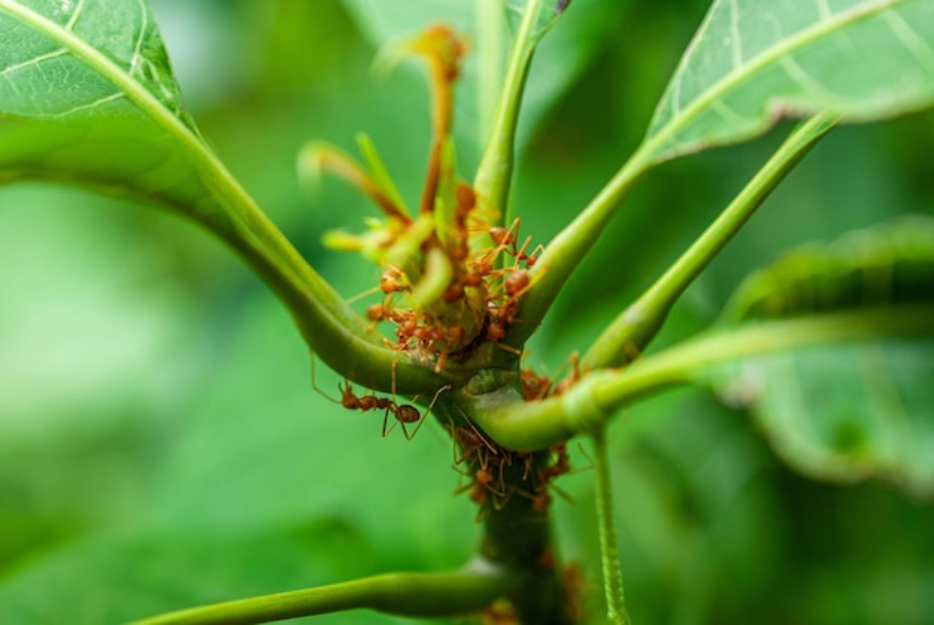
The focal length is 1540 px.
(1) Would you say the spot at 901,410 sits under 20 cm away from the camera? Return a boolean.
Solution: True
(2) Which is further into the scene, the spot at 497,512 or the spot at 787,270?
Solution: The spot at 497,512
(3) the thick stem @ 699,255 further than 26 cm from cam
Return a boolean.
Solution: False
(4) how far the ant @ 382,404 from the thick stem @ 699,255
Use cm.
Solution: 3.3 cm
(5) What's the depth to the ant @ 382,404 (cm)?
Solution: 14.7 cm
(6) How much distance separates the camera from the spot at 188,206 (cm)?
Solution: 12.8 cm
(7) What's the spatial distance between the spot at 188,206 and the spot at 901,410 (cm)?
Solution: 6.1 cm
